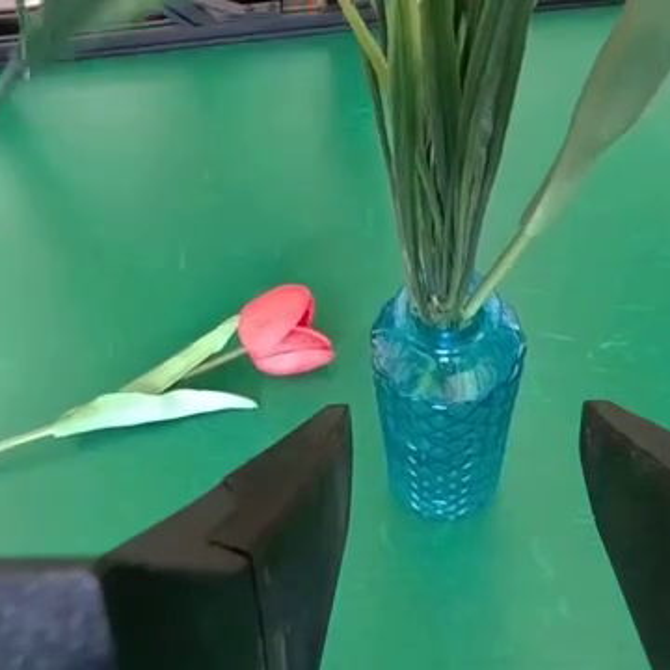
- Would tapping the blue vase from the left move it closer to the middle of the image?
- No.
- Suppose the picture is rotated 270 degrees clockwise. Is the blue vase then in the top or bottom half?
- Top.
